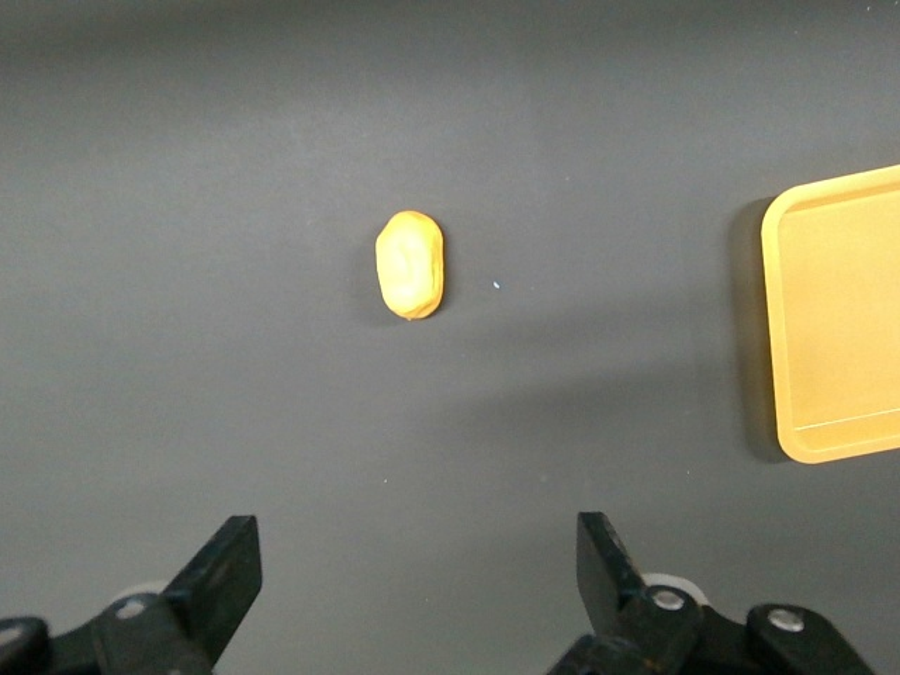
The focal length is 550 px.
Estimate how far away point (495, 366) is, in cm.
52.9
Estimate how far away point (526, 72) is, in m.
0.475
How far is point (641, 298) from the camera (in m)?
0.516
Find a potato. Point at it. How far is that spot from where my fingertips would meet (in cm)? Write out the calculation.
Where the fingertips would meet: pixel (420, 549), depth ≈ 16.4 cm
Potato: pixel (412, 265), depth ≈ 45.4 cm
Ahead = object depth − fingertip depth = 45.4 − 16.4 = 29.0 cm
Right of the fingertips ≈ -2.4 cm
Down from the fingertips ≈ -12.7 cm
Total distance = √(ahead² + right² + down²) = √(29.0² + (-2.4)² + (-12.7)²) = 31.7 cm
